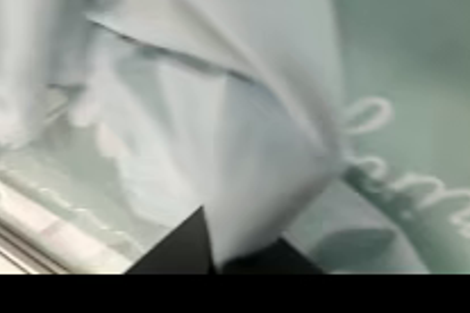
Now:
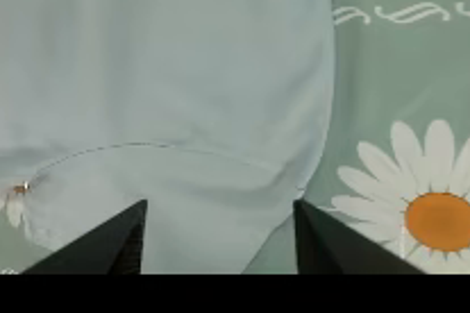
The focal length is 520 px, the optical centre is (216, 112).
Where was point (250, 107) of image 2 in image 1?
out of view
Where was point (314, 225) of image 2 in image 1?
on the gripper
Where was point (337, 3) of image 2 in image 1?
out of view
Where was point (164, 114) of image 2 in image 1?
out of view
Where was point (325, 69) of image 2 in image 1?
out of view
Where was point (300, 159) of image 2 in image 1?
out of view
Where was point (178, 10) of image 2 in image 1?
out of view
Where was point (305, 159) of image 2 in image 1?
out of view
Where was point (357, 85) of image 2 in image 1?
out of view
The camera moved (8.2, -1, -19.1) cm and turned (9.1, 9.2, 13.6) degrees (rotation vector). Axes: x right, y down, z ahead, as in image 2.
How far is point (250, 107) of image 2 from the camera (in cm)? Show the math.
Same point in image 1: out of view, so can't triangulate
Estimated depth ≈ 31.1 cm
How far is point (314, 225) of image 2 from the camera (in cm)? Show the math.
Same point in image 1: it moves with the camera, so can't triangulate
Estimated depth ≈ 16.9 cm
